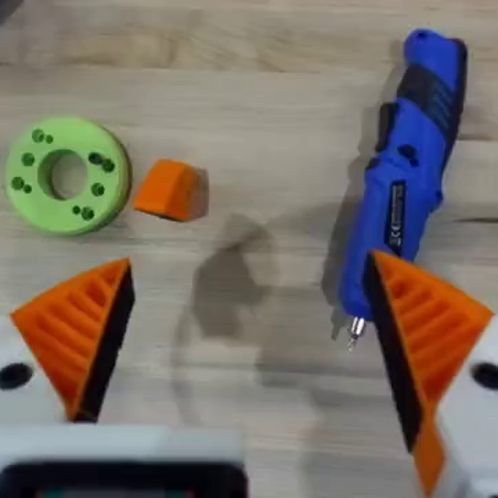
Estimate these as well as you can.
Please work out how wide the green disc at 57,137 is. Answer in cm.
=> 9.2cm
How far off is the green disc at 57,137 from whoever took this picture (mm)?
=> 373mm
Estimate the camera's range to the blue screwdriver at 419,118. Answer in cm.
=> 33.9cm
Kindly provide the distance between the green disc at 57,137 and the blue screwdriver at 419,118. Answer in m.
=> 0.257m
